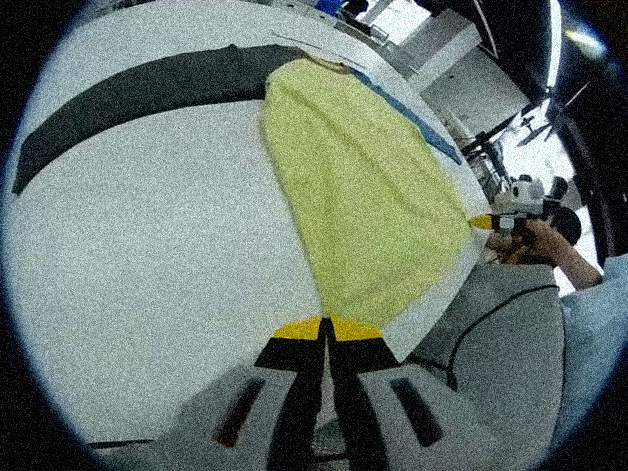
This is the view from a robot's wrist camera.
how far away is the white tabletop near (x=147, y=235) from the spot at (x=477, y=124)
That's roughly 5218 millimeters.
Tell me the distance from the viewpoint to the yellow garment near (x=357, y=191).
Looks like 187 millimeters.
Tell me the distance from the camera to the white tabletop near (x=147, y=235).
Its depth is about 87 millimeters.
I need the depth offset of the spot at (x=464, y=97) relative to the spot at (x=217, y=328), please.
3028 millimeters more distance.
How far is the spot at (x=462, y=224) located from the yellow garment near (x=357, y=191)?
Best guess: 262 millimeters.
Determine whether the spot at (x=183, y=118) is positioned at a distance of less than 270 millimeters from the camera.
yes
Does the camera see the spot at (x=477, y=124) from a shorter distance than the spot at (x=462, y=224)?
no
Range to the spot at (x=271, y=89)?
Roughly 179 millimeters from the viewpoint.
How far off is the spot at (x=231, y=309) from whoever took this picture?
100 millimeters.
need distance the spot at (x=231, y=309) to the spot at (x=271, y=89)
My estimate is 209 millimeters.
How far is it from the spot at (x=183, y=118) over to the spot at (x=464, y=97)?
Roughly 5302 millimeters.
